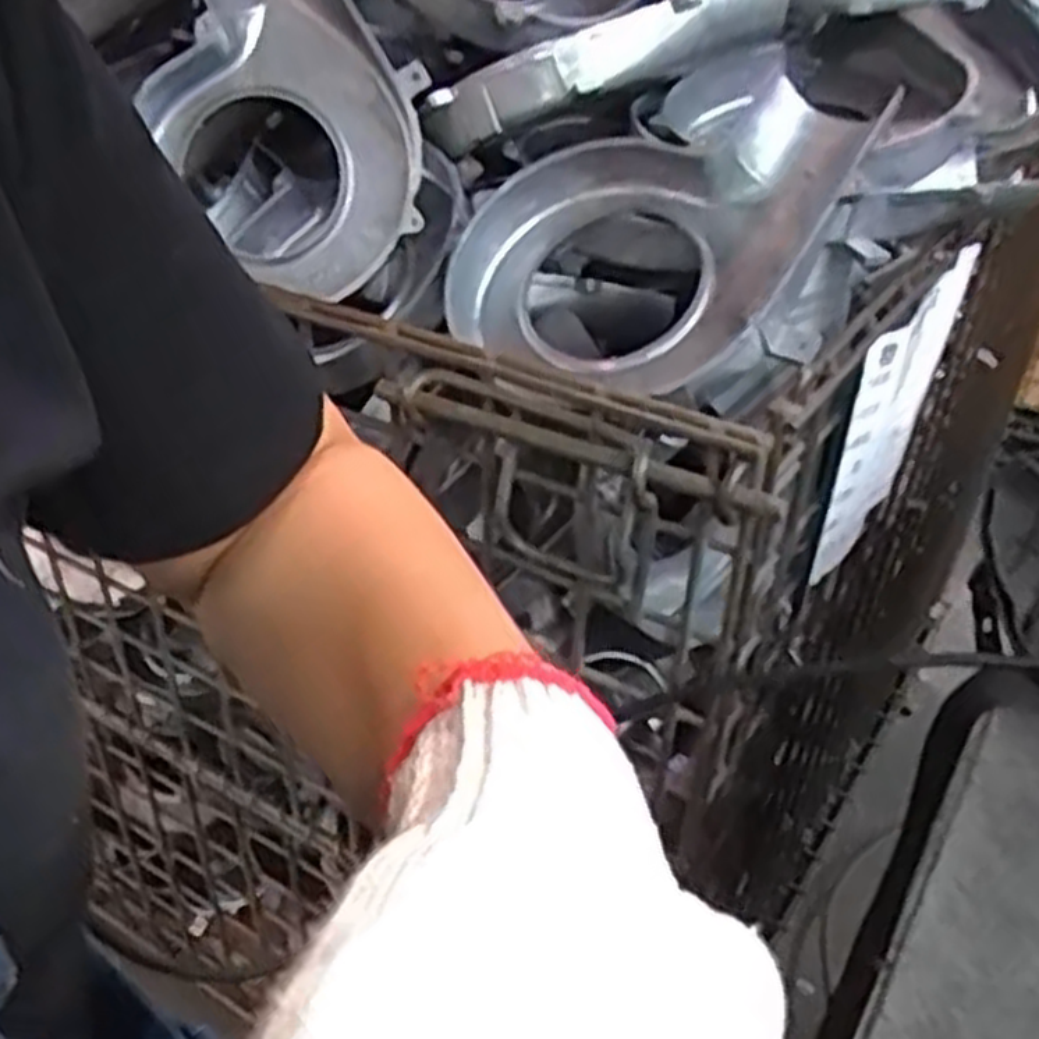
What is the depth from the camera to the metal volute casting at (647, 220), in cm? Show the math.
Edge pixels: (773, 43), (591, 381)
Physical size across the view ≈ 18.3 cm
Size in pixels = √((773 - 591)² + (381 - 43)²) = 384 px
Focal length ≈ 1070 px
Distance from the camera = focal length × physical size / size in pixels = 1070 × 18.3 / 384 = 51.0 cm
